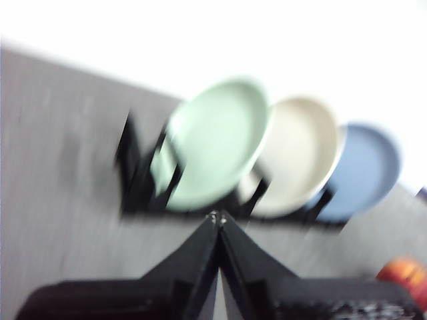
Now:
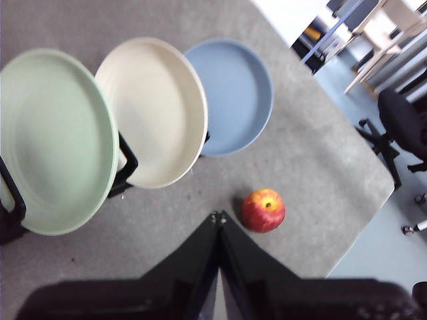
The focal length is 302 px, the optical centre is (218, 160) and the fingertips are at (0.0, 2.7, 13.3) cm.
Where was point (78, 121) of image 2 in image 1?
[237, 129]
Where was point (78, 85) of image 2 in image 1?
[247, 103]
